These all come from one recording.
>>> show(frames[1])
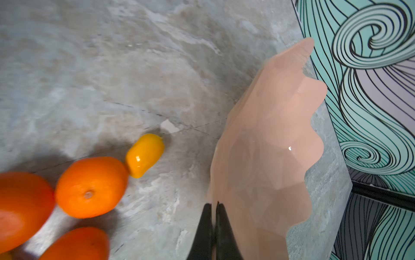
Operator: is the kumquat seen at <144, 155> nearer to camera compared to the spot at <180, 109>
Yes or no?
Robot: yes
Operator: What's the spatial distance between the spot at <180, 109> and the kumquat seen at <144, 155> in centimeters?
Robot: 6.0
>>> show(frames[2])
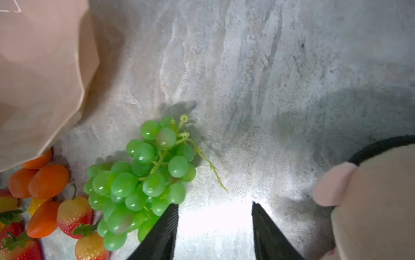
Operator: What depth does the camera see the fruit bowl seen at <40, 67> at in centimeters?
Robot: 22.3
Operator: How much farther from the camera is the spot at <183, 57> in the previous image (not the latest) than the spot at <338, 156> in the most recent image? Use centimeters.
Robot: 3.4
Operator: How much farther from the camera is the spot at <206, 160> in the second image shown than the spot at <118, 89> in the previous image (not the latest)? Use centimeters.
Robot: 3.1
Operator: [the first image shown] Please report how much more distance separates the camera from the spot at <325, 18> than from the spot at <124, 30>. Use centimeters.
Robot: 15.7
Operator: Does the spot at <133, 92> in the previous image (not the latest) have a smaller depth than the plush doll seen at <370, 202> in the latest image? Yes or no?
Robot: no
